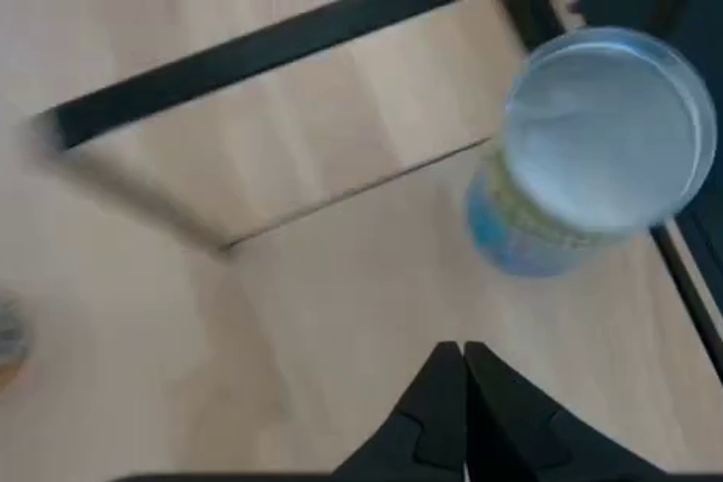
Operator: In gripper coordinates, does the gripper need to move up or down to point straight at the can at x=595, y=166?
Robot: up
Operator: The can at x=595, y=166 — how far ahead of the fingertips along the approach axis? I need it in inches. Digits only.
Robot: 2.6
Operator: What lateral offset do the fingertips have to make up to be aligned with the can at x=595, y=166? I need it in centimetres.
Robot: right: 4.9
